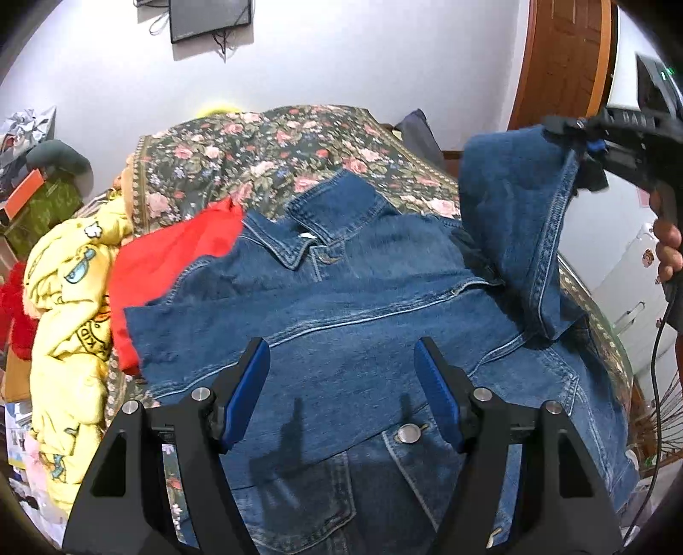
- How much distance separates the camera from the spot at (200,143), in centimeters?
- 50.6 cm
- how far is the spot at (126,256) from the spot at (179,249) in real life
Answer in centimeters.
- 10.8 cm
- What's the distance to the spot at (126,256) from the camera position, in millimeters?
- 315 mm
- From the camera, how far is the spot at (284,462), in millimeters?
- 152 mm
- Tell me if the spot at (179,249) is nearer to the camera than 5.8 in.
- No
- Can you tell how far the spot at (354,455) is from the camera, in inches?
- 5.9 in
